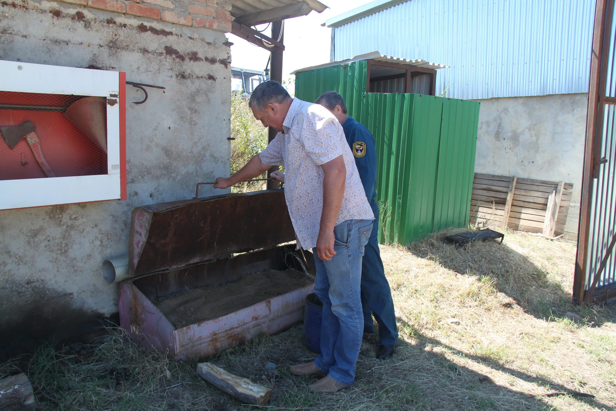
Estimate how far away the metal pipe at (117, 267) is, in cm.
318.4
